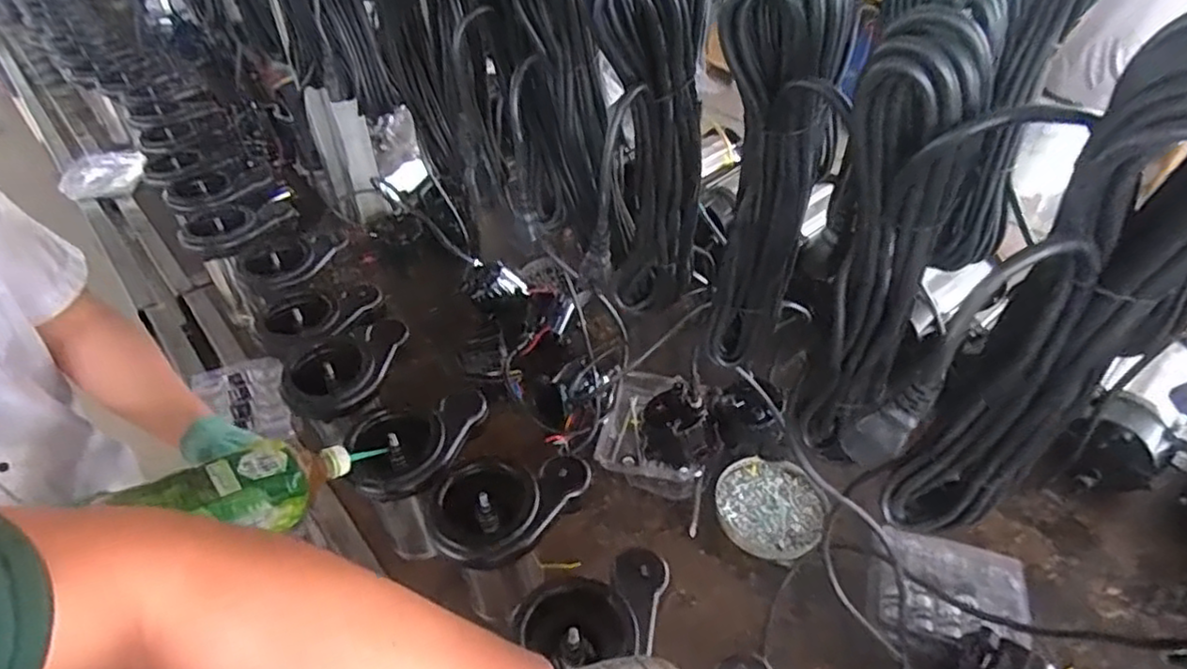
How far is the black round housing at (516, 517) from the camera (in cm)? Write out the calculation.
Endpoints: (429, 498), (589, 487)
True size ≈ 16.6 cm
Size in pixels = √((589 - 429)² + (498 - 487)²) = 160 px
Focal length ≈ 660 px
Distance from the camera = focal length × true size / size in pixels = 660 × 16.6 / 160 = 68.5 cm
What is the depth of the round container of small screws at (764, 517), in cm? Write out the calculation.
Endpoints: (715, 504), (828, 504)
True size ≈ 14.8 cm
Size in pixels = 828 - 715 = 113 px
Distance from the camera = focal length × true size / size in pixels = 660 × 14.8 / 113 = 86.4 cm
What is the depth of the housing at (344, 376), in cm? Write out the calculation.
Endpoints: (284, 401), (409, 334)
True size ≈ 17.9 cm
Size in pixels = √((409 - 284)² + (401 - 334)²) = 142 px
Distance from the camera = focal length × true size / size in pixels = 660 × 17.9 / 142 = 83.2 cm
